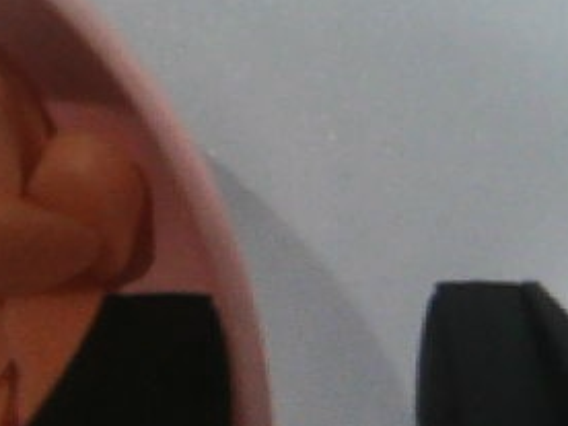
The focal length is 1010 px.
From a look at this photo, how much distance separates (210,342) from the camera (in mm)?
104

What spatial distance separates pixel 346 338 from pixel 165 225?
3.6 cm

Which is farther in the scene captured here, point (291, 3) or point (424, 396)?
point (291, 3)

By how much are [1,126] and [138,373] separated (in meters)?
0.06

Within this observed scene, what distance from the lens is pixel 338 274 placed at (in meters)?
0.17

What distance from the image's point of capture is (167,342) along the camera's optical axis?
0.337 feet

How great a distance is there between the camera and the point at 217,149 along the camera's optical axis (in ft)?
0.55

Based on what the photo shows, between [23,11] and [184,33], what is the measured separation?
0.04 m

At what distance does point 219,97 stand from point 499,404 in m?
0.09

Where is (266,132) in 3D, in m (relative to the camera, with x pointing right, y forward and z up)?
(-0.003, 0.167, 0.013)

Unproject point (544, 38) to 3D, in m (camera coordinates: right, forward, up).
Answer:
(0.042, 0.160, 0.028)

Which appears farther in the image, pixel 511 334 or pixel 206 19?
pixel 206 19

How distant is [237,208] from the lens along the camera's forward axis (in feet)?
0.55

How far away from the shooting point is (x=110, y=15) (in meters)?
0.17

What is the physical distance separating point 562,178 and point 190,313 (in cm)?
7.9

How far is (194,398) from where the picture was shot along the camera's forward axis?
0.09 metres

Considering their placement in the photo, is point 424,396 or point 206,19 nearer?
point 424,396

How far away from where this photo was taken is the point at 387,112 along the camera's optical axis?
164mm

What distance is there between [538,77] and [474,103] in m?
0.01

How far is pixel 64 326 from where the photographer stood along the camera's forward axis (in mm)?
151

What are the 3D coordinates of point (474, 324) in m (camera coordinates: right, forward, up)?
(0.020, 0.106, -0.011)
